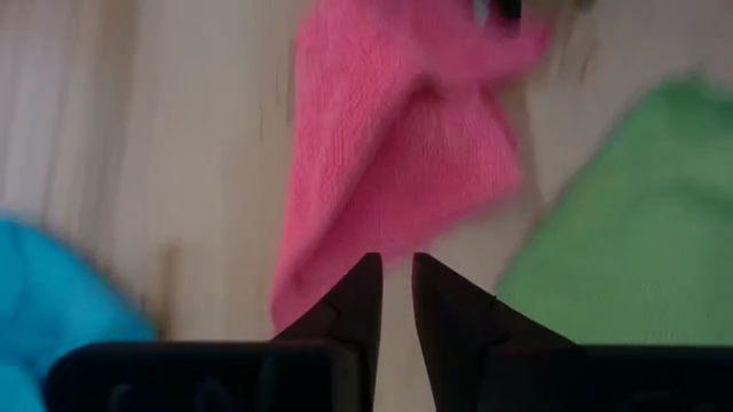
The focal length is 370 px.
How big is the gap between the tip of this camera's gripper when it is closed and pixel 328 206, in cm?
8.8

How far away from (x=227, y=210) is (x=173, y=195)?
3.7 centimetres

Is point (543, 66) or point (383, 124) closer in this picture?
point (383, 124)

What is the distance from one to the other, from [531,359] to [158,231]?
0.745 ft

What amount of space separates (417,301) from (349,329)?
0.119ft

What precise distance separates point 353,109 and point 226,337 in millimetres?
141

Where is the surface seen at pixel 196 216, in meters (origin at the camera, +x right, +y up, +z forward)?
(-0.102, -0.004, 0.219)

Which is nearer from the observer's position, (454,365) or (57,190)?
(454,365)

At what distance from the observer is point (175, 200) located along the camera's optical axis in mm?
222

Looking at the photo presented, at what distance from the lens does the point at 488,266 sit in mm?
196

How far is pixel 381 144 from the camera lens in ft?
0.651

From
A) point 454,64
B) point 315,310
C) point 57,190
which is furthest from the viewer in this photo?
point 57,190

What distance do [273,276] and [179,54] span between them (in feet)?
0.532

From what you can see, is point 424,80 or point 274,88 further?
point 274,88

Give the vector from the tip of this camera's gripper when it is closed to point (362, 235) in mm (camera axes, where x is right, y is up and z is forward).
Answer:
(-14, 5, 91)

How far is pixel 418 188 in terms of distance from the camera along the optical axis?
200 mm

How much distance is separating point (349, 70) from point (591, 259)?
154 millimetres

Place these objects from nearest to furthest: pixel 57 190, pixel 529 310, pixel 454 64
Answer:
pixel 529 310 → pixel 454 64 → pixel 57 190

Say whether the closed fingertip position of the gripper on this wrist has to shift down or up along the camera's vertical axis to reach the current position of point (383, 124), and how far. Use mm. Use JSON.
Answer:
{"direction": "up", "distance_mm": 63}

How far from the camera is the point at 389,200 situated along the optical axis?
0.200 meters

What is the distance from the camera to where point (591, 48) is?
0.706ft

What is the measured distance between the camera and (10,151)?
0.793 ft

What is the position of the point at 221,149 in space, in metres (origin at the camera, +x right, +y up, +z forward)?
(-0.090, 0.037, 0.226)

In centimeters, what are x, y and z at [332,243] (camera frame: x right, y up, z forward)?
(-2.0, -1.8, 19.9)

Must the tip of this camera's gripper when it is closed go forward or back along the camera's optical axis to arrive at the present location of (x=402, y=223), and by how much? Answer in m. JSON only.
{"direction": "forward", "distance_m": 0.091}

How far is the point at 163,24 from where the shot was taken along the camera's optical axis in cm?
25.0

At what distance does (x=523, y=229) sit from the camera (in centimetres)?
19.8
